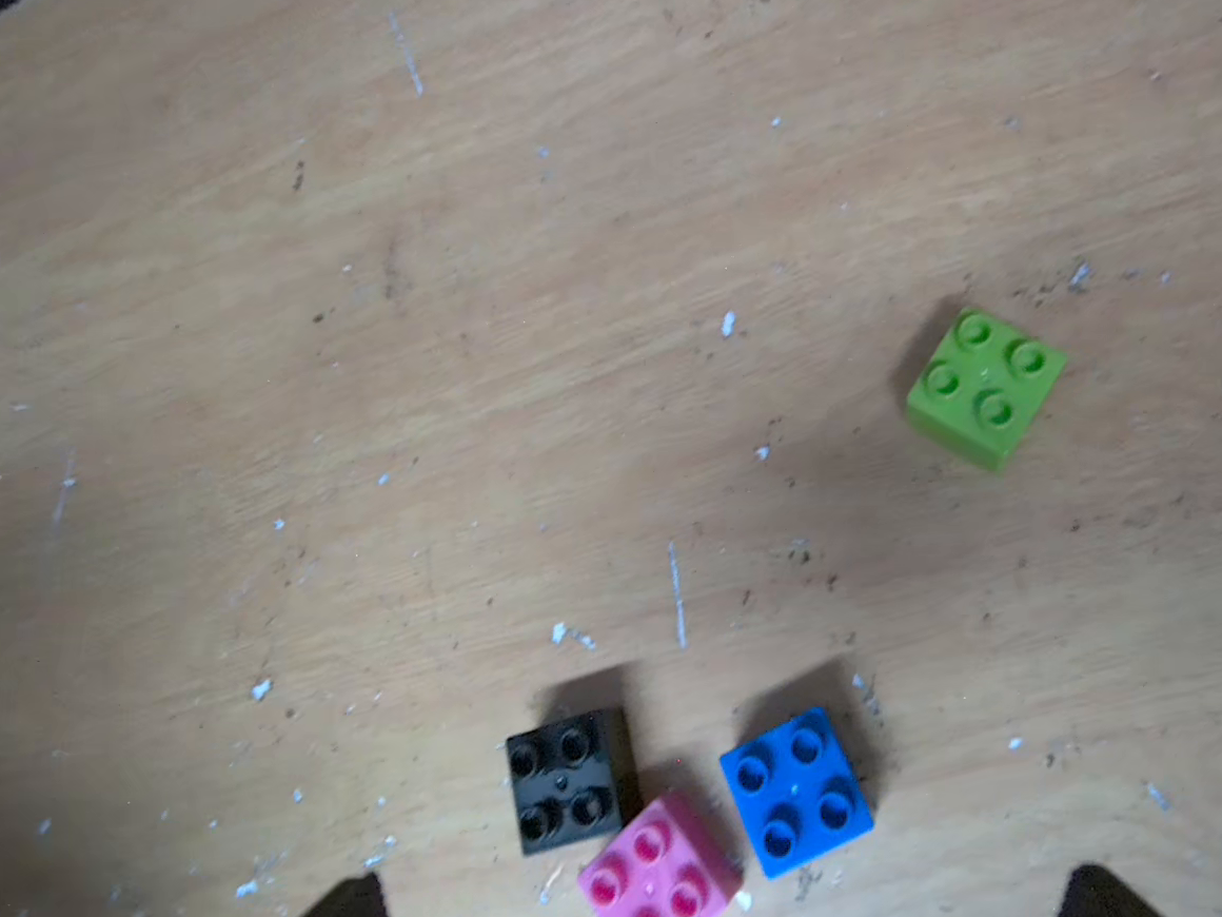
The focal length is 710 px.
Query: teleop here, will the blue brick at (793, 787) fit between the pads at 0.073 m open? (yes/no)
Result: Yes.
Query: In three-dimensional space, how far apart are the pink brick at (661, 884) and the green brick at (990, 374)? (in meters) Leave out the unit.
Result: 0.158
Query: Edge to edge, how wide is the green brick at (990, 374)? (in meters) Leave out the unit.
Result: 0.031
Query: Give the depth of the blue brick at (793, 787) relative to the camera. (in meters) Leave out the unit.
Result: 0.187
